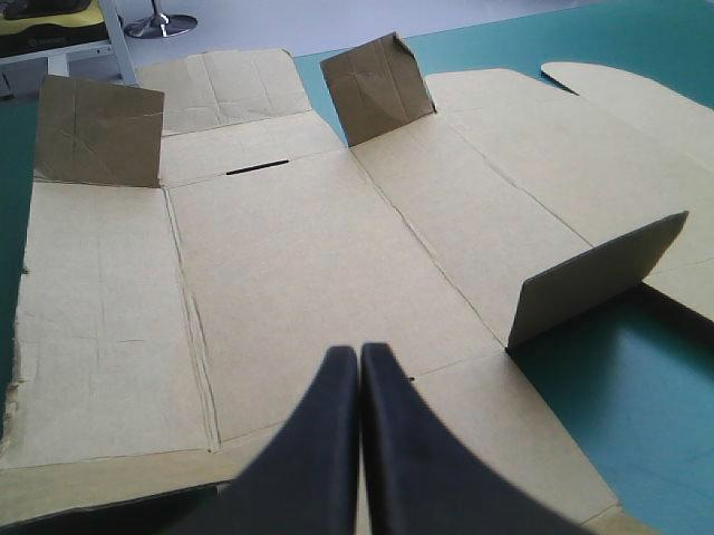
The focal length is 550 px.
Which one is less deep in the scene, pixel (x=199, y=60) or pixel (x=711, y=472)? pixel (x=711, y=472)
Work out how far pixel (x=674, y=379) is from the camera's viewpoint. 32.5 centimeters
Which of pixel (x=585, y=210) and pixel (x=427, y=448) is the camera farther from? pixel (x=585, y=210)
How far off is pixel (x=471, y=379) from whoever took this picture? 32.7 centimeters
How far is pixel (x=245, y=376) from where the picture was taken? 33.2 centimeters
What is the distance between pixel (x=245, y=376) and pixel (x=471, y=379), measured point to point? 13.4 centimeters
